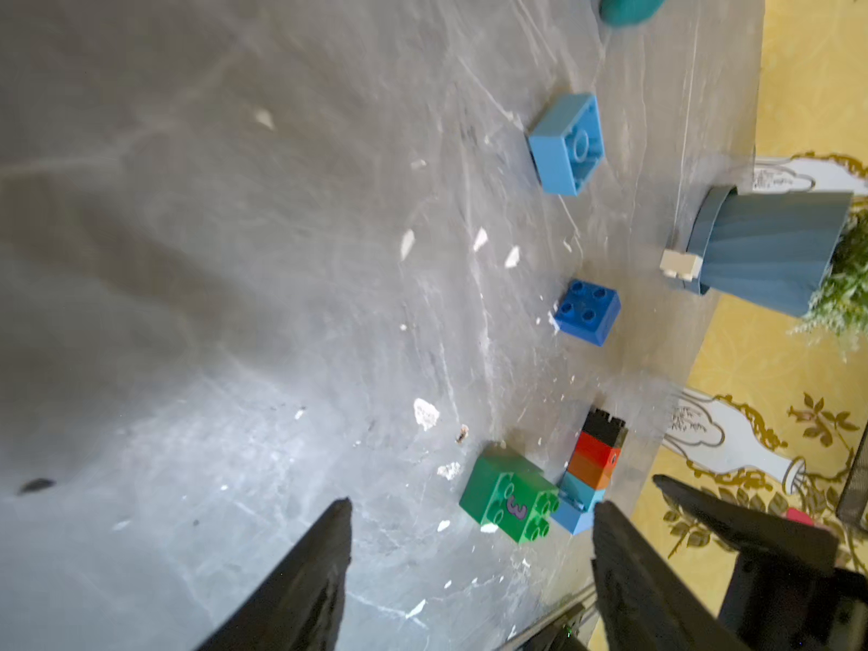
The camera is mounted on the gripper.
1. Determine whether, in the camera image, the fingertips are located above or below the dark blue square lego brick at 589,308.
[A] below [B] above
A
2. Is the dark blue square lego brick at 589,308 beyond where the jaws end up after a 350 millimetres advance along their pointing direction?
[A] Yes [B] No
B
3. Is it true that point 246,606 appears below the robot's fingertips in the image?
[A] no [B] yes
B
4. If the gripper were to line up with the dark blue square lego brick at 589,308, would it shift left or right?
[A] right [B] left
A
